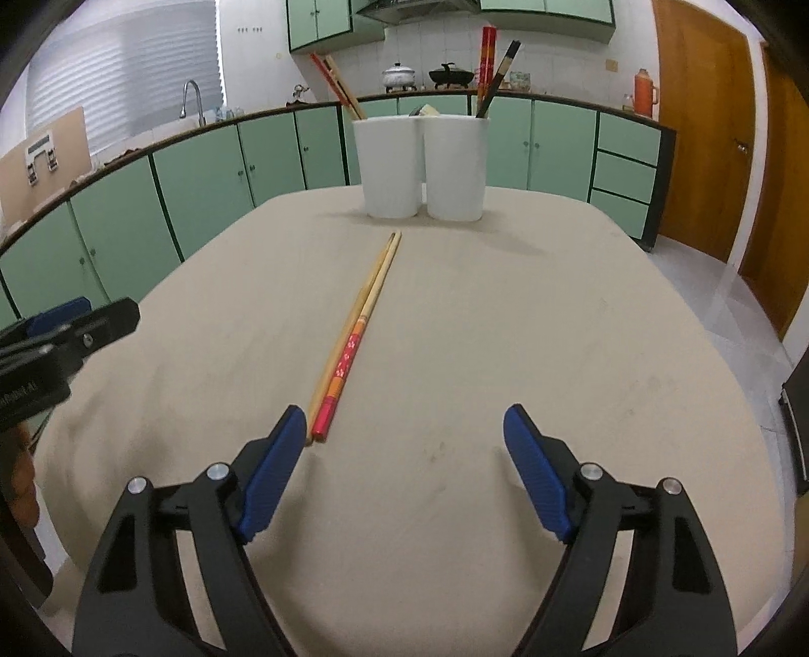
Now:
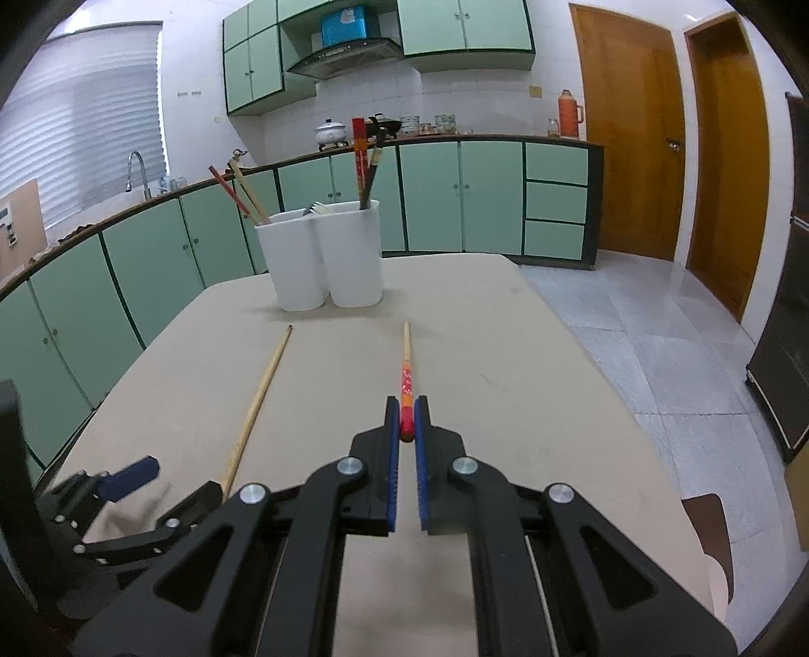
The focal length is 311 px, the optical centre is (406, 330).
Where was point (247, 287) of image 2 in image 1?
[322, 195]
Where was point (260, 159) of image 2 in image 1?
[321, 97]
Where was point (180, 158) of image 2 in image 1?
[238, 90]
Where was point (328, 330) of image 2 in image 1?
[427, 236]
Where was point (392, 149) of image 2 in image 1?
[464, 98]
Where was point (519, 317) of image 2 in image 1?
[623, 257]
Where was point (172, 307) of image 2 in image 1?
[221, 231]
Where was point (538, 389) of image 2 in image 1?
[655, 324]
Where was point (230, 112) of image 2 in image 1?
[293, 50]
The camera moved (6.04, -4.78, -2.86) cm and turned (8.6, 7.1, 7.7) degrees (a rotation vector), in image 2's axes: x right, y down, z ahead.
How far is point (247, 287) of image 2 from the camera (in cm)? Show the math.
Same point in image 1: (322, 195)
Lens distortion: too large to triangulate
Estimated depth ≈ 48.9 cm
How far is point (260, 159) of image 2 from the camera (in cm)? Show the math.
Same point in image 1: (321, 97)
Lens distortion: too large to triangulate
Estimated depth ≈ 228.8 cm
